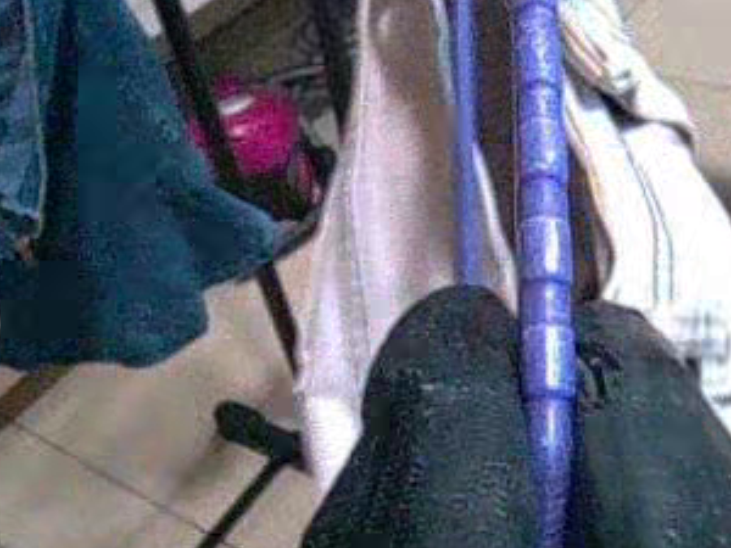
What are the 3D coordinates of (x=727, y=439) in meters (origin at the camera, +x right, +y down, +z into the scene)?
(0.026, 0.012, 0.070)

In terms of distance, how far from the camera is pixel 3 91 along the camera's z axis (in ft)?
2.060

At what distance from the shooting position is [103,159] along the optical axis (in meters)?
0.651

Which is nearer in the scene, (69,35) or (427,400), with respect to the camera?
(427,400)

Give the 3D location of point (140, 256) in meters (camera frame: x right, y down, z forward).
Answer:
(-0.151, -0.012, 0.682)

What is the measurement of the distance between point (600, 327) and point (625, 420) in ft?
0.042

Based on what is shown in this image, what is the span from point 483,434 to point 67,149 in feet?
2.013

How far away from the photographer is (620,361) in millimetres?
76

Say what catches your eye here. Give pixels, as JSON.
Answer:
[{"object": "purple hanger", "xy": [542, 137]}]

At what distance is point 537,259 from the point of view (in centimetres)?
8.1

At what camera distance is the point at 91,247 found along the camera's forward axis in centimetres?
67.6

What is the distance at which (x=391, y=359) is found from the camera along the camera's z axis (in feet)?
0.255

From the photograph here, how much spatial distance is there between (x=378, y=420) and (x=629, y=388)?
1.9cm

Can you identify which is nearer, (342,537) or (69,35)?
(342,537)

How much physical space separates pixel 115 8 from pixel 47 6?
1.95 inches

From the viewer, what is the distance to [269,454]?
1137 millimetres

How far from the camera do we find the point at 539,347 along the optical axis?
76mm
